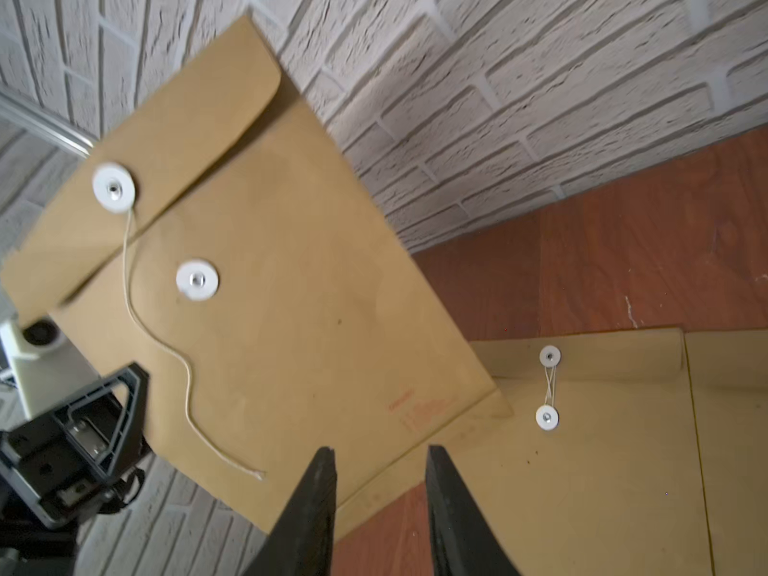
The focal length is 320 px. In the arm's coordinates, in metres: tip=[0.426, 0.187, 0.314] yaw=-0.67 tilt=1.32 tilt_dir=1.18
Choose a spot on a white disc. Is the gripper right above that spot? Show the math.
White disc: pixel (113, 183)
Spot straight below the gripper: (665, 548)
Error right in the image ≈ -0.096 m
Error up in the image ≈ 0.127 m
Image right, in the arm's axes = (cos(yaw), sin(yaw)) = (cos(-0.67), sin(-0.67)) = (0.784, -0.621)
Image up, in the arm's axes = (-sin(yaw), cos(yaw)) = (0.621, 0.784)
Move = error right × image right + error up × image up = -0.096 × (0.784, -0.621) + 0.127 × (0.621, 0.784) = (0.004, 0.159) m
Goal = tip + move = (0.426, 0.187) + (0.004, 0.159) = (0.430, 0.346) m
Distance to move = √(0.004² + 0.159²) = 0.159 m
Lined up (within 0.02 m)? 0.159 ≥ 0.02, so no
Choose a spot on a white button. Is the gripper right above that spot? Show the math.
White button: pixel (548, 416)
Spot straight below the gripper: (665, 548)
Error right in the image ≈ -0.055 m
Error up in the image ≈ 0.108 m
Image right, in the arm's axes = (cos(yaw), sin(yaw)) = (cos(-0.67), sin(-0.67)) = (0.784, -0.621)
Image up, in the arm's axes = (-sin(yaw), cos(yaw)) = (0.621, 0.784)
Move = error right × image right + error up × image up = -0.055 × (0.784, -0.621) + 0.108 × (0.621, 0.784) = (0.024, 0.119) m
Goal = tip + move = (0.426, 0.187) + (0.024, 0.119) = (0.450, 0.306) m
Distance to move = √(0.024² + 0.119²) = 0.121 m
Lined up (within 0.02 m)? 0.121 ≥ 0.02, so no
